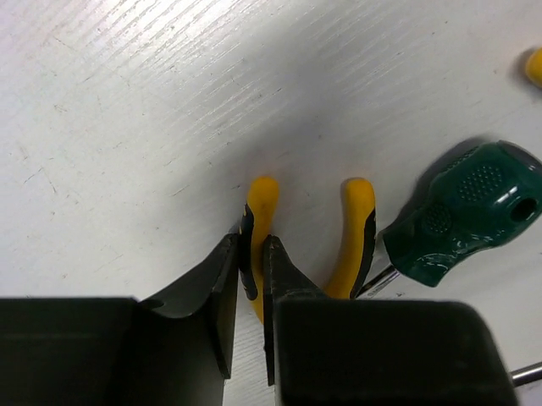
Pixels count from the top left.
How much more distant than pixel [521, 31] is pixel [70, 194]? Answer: About 0.027 m.
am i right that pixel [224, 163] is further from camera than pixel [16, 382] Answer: Yes.
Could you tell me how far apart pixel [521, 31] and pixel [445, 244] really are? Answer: About 0.076 m.
